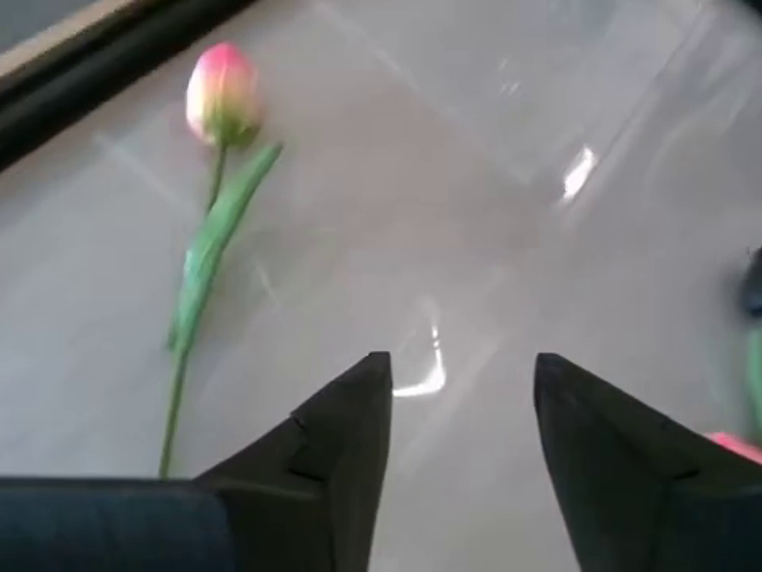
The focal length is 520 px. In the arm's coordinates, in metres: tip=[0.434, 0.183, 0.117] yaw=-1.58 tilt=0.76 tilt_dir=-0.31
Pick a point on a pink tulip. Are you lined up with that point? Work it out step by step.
Pink tulip: pixel (223, 105)
Spot straight below the gripper: (370, 435)
Offset right in the image ~ -0.074 m
Offset up in the image ~ 0.132 m
Image right, in the arm's axes = (cos(yaw), sin(yaw)) = (cos(-1.58), sin(-1.58)) = (-0.009, -1.000)
Image up, in the arm's axes = (-sin(yaw), cos(yaw)) = (1.000, -0.009)
Move = offset right * image right + offset up * image up = -0.074 * (-0.009, -1.000) + 0.132 * (1.000, -0.009) = (0.133, 0.073) m
New position = tip + move = (0.434, 0.183) + (0.133, 0.073) = (0.567, 0.256) m
Length of the move = sqrt(0.133**2 + 0.073**2) = 0.152 m
Lined up (within 0.02 m)? 0.152 >= 0.02, so no
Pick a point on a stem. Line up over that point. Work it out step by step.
Stem: pixel (184, 350)
Spot straight below the gripper: (370, 435)
Offset right in the image ~ -0.078 m
Offset up in the image ~ 0.031 m
Image right, in the arm's axes = (cos(yaw), sin(yaw)) = (cos(-1.58), sin(-1.58)) = (-0.009, -1.000)
Image up, in the arm's axes = (-sin(yaw), cos(yaw)) = (1.000, -0.009)
Move = offset right * image right + offset up * image up = -0.078 * (-0.009, -1.000) + 0.031 * (1.000, -0.009) = (0.032, 0.078) m
New position = tip + move = (0.434, 0.183) + (0.032, 0.078) = (0.466, 0.261) m
Length of the move = sqrt(0.032**2 + 0.078**2) = 0.084 m
Lined up before moving (within 0.02 m)? 0.084 >= 0.02, so no
